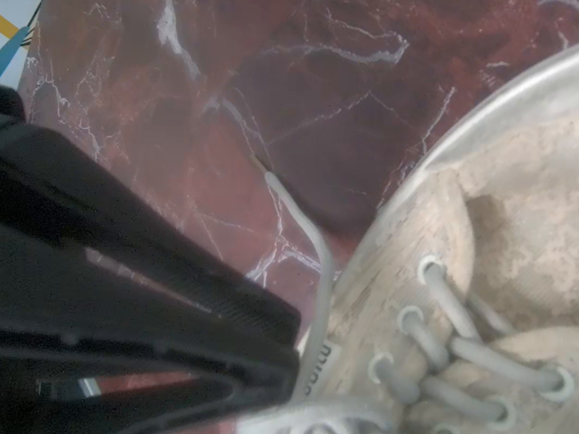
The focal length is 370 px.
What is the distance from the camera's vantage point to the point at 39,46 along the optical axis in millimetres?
437

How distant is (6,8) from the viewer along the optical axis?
19.01 inches

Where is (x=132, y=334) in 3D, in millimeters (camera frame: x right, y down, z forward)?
(-29, 21, 73)

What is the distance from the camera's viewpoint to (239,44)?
0.793ft

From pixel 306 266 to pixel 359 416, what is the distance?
0.11 metres

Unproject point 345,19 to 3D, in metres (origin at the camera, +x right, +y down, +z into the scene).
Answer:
(0.030, -0.092, 0.192)

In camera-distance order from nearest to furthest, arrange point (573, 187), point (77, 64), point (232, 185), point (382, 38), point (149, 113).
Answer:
point (573, 187) < point (382, 38) < point (232, 185) < point (149, 113) < point (77, 64)

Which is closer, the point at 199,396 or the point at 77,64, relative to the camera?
the point at 199,396

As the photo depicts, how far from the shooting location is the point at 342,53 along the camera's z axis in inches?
7.54

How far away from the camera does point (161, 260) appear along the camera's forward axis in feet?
0.30

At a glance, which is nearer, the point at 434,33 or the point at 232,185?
the point at 434,33

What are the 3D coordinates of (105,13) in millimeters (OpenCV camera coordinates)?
(-149, -156, 353)

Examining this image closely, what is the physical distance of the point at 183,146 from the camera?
0.27 m

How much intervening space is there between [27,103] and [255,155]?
1.126ft

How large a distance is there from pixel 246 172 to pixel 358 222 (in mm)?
82

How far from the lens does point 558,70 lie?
0.09 meters

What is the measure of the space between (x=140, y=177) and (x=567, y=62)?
277 mm

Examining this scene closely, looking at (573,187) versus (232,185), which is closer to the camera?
(573,187)

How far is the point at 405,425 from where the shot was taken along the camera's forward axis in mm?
90

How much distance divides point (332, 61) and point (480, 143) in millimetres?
115

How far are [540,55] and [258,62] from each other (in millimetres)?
151

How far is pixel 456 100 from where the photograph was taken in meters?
0.15

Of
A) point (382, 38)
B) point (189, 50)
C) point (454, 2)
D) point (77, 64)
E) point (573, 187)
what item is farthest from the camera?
point (77, 64)
